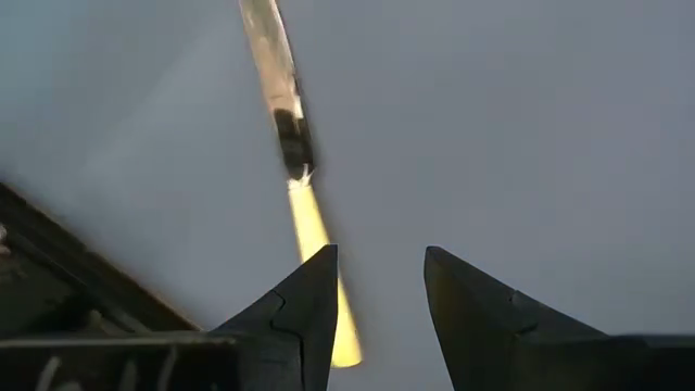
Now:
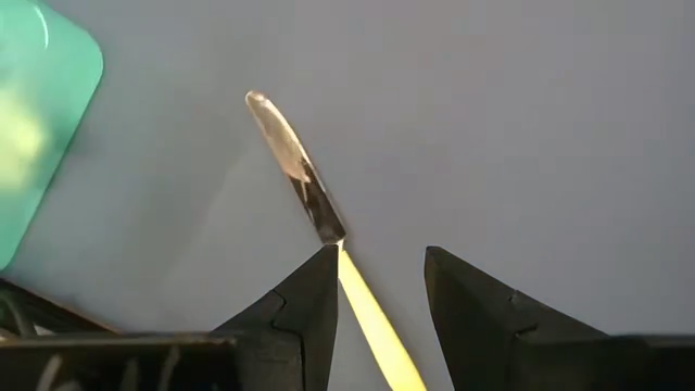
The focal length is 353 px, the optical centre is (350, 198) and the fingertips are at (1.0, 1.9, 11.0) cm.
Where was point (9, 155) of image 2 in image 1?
out of view
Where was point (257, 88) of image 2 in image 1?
out of view
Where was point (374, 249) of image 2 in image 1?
[340, 185]
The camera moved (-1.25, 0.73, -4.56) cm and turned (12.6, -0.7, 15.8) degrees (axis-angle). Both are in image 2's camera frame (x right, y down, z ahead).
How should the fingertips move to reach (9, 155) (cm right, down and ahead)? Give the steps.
In image 1: out of view, so can't triangulate
Estimated depth ≈ 18.8 cm
Right of the camera ≈ -18.4 cm
Down from the camera ≈ -2.3 cm
From the fingertips = (right, down, depth) − fingertips = (-18.4, -2.3, 18.8) − (1.0, 1.9, 11.0) = (-19.4, -4.2, 7.8) cm
Is that point where the fingertips would close? no
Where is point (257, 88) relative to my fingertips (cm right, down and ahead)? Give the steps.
In image 1: out of view, so can't triangulate
Estimated depth ≈ 20.9 cm
Right of the camera = (x − centre x) × depth / focal length = (257 − 350) × 20.9 / 353 = -5.5 cm
Down from the camera = (y − centre y) × depth / focal length = (88 − 198) × 20.9 / 353 = -6.5 cm
From the fingertips = (right, down, depth) − fingertips = (-5.5, -6.5, 20.9) − (1.0, 1.9, 11.0) = (-6.5, -8.4, 9.9) cm
Is that point where the fingertips would close? no
